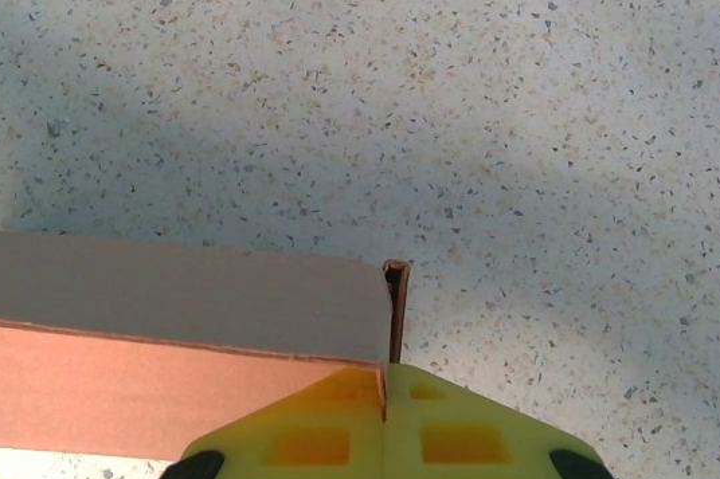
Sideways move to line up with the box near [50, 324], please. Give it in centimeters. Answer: left by 5.2
